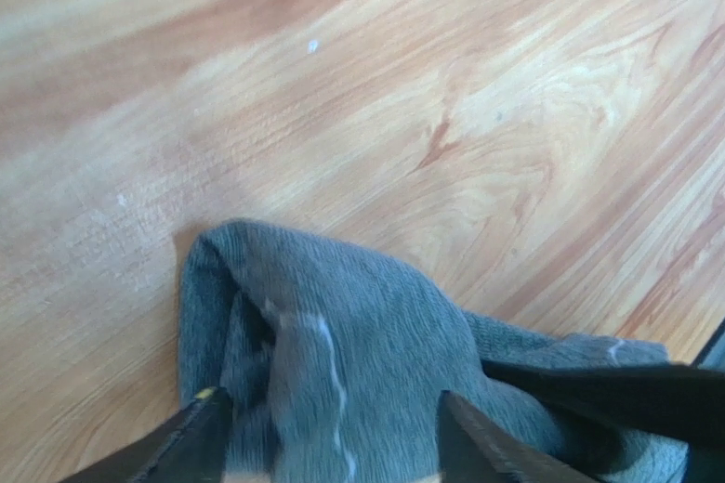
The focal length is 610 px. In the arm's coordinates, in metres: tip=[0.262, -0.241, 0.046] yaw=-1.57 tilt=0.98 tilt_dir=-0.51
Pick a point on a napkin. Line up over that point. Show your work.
Napkin: pixel (334, 367)
Spot straight below the gripper: (319, 404)
Error right in the picture ~ 0.004 m
Error up in the picture ~ 0.009 m
Picture right, in the arm's axes = (cos(yaw), sin(yaw)) = (cos(-1.57), sin(-1.57)) = (0.001, -1.000)
Picture up, in the arm's axes = (-sin(yaw), cos(yaw)) = (1.000, 0.001)
Move = error right * picture right + error up * picture up = 0.004 * (0.001, -1.000) + 0.009 * (1.000, 0.001) = (0.009, -0.004) m
Goal = tip + move = (0.262, -0.241) + (0.009, -0.004) = (0.271, -0.245) m
Distance to move = sqrt(0.009**2 + (-0.004)**2) = 0.010 m
Lined up before moving (within 0.02 m)? 0.010 < 0.02, so yes
